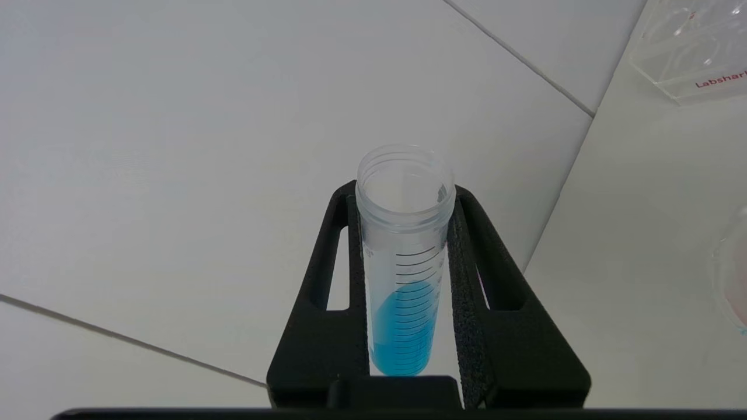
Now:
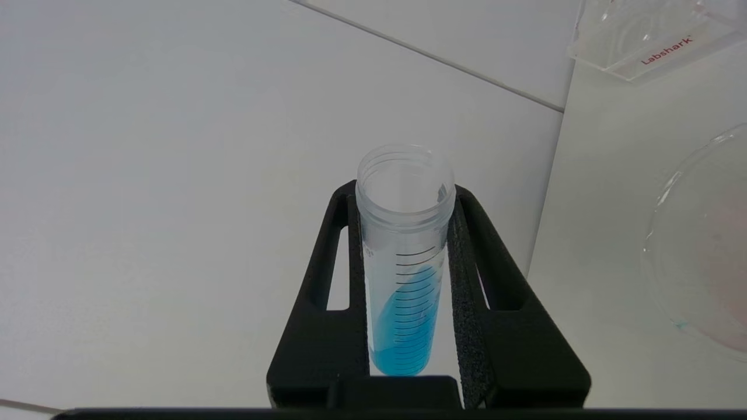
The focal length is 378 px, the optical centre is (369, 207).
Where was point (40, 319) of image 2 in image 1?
[49, 222]
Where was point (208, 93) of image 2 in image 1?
[260, 18]
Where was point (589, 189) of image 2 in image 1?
[606, 195]
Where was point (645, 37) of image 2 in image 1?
[707, 61]
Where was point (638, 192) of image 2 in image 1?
[658, 207]
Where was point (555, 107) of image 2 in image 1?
[586, 110]
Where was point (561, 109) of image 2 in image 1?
[592, 114]
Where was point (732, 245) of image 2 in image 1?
[745, 271]
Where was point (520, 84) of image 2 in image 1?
[561, 80]
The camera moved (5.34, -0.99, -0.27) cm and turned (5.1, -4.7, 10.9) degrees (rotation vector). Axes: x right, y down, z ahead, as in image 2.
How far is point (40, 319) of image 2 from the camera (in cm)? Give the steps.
Same point in image 1: (49, 222)
Lens distortion: small
With the camera's turn undone = (49, 222) rotated by (-5.1, 4.7, -10.9) degrees = (106, 308)
Shift in x = 106 - 40 = 66 px
Pixels from centre = 106 - 369 = -263 px
Depth = (focal length * move right - pixels from centre * move ahead) / shift = (378 * 5.34 - (-263) * (-0.27)) / 66 = (2018.52 - 71.01) / 66 = 1947.51 / 66 = 29.5 cm
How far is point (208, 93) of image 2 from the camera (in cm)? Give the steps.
Same point in image 1: (260, 18)
Lens distortion: small
With the camera's turn undone = (260, 18) rotated by (-5.1, 4.7, -10.9) degrees = (268, 81)
Shift in x = 268 - 208 = 60 px
Pixels from centre = 268 - 369 = -101 px
Depth = (focal length * move right - pixels from centre * move ahead) / shift = (378 * 5.34 - (-101) * (-0.27)) / 60 = (2018.52 - 27.27) / 60 = 1991.25 / 60 = 33.2 cm
